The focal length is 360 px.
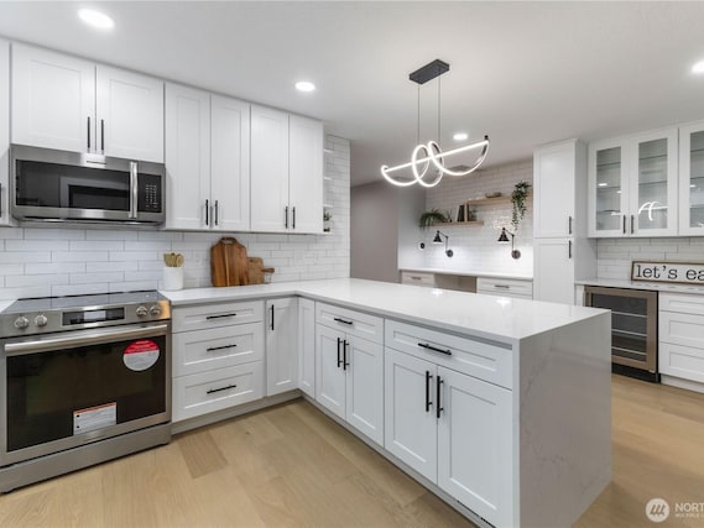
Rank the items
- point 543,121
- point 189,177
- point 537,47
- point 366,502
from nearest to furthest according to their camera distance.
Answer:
point 366,502
point 537,47
point 189,177
point 543,121

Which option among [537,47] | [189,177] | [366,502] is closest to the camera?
[366,502]

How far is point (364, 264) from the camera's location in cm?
678

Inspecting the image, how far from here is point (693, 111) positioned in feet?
10.0

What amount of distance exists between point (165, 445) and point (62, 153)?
195 centimetres

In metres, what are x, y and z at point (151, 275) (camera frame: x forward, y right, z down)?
(2.85, -1.56, 0.09)

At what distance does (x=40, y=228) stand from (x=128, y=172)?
0.68m

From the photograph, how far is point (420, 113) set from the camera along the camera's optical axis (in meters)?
3.19

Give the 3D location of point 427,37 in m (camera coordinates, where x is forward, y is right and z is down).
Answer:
(2.06, 0.44, -1.31)

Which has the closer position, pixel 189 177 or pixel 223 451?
pixel 223 451

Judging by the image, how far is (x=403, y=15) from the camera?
187cm

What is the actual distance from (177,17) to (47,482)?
2621 mm

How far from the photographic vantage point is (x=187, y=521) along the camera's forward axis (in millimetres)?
1699

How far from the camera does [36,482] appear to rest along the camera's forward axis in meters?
2.00

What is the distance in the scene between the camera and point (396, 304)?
2096 millimetres

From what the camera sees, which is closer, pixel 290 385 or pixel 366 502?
pixel 366 502

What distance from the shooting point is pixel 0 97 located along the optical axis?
7.07 feet

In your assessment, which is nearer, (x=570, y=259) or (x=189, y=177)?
(x=189, y=177)

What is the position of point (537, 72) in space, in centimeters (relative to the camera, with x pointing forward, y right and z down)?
(243, 129, -133)

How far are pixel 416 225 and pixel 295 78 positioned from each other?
4.01m

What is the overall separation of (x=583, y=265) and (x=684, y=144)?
145cm

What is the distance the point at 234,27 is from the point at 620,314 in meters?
4.19

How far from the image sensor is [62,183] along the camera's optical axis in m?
2.27
